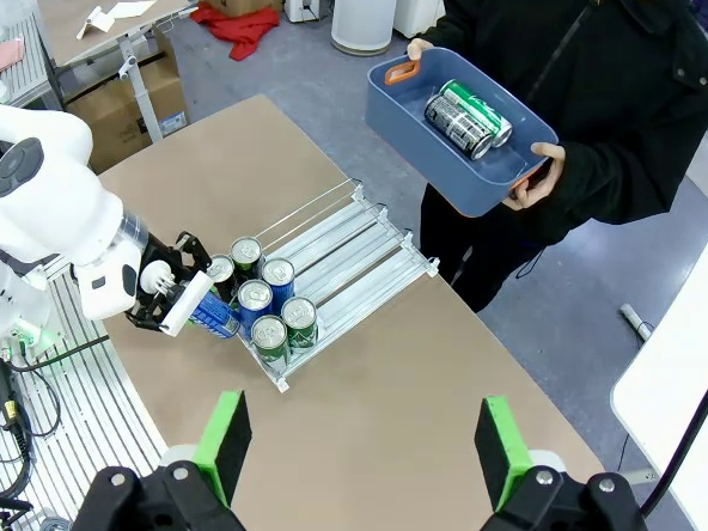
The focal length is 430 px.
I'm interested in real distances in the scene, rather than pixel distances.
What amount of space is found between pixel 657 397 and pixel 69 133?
112.9cm

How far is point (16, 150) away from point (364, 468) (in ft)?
2.14

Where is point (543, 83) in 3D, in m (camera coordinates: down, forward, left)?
(-0.314, 0.640, -0.321)

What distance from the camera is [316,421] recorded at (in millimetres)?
682

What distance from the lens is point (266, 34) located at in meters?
2.67

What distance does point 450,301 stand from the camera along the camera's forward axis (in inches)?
31.87

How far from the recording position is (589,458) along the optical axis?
67.3 cm

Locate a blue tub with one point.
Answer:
(404, 105)

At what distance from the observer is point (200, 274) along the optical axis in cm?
43.5

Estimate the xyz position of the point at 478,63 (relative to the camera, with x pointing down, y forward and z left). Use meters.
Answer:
(-0.386, 0.737, -0.237)

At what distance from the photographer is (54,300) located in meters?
0.88

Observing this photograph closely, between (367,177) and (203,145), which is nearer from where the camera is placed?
(203,145)

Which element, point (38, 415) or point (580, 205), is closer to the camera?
point (580, 205)

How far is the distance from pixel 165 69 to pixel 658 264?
284.8cm

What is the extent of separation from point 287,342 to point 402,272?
0.970ft

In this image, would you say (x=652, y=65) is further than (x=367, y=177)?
No

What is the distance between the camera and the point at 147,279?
0.43 meters

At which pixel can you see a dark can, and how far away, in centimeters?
(452, 122), 62.7 centimeters

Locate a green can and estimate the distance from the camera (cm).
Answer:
(476,105), 64.3 cm

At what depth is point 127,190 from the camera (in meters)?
0.88
